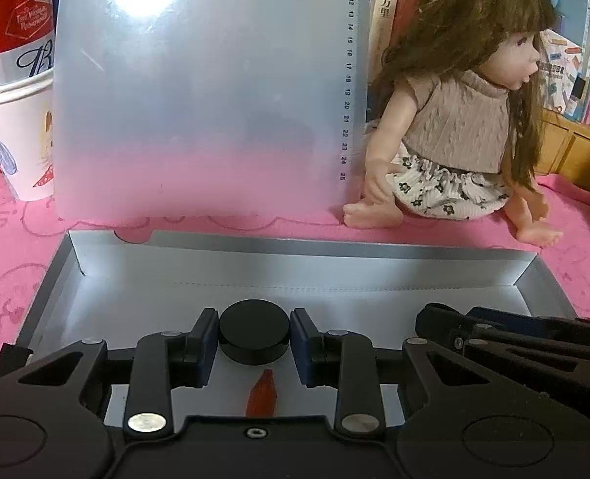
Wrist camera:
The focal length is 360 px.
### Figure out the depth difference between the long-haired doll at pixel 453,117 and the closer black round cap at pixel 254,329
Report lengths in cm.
10.7 centimetres.

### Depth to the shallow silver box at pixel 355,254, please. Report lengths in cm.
20.1 centimetres.

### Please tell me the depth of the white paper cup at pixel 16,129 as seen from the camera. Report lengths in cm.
18.4 centimetres.

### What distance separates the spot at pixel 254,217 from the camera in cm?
25.8 centimetres.

